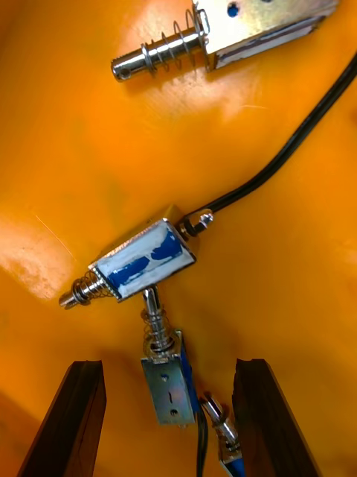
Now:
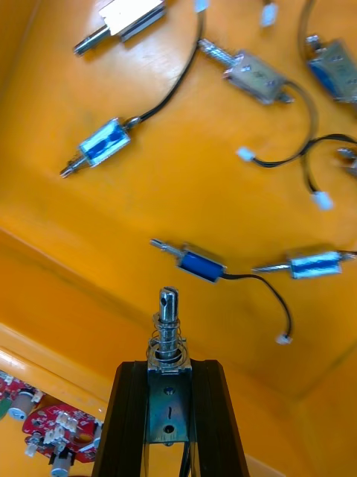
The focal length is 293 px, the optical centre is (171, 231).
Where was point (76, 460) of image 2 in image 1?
out of view
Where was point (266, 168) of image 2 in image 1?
out of view
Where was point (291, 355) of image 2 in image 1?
out of view
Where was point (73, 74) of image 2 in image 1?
[99, 109]
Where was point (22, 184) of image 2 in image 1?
out of view
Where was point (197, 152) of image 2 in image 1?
[299, 290]
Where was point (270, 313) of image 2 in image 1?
out of view
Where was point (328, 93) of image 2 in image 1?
out of view
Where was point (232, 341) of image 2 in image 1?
out of view
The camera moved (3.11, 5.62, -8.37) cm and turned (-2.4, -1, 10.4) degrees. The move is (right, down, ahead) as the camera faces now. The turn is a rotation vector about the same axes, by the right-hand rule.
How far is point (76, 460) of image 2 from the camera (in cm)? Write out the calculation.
Match in image 1: out of view, so can't triangulate
Depth by eye ~ 28.2 cm
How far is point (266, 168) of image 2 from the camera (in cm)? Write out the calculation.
Match in image 1: out of view, so can't triangulate
Depth by eye ~ 18.1 cm
